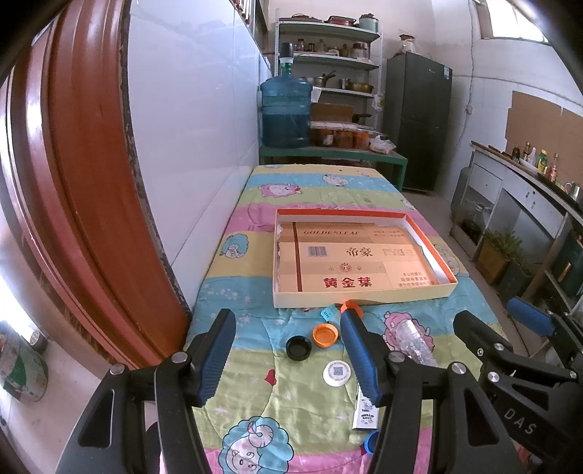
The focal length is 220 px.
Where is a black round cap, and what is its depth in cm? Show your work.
Location: (298, 346)
Edges: (285, 346), (311, 350)
Size in pixels = √((311 - 285)² + (350 - 346)²) = 26 px
True size ≈ 3.0 cm
Depth = focal length · true size / size in pixels = 220 · 3.0 / 26 = 25.4 cm
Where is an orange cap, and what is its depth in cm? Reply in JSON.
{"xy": [324, 334], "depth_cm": 26.5}
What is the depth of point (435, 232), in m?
0.471
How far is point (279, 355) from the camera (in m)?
0.246
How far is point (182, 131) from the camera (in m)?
0.248
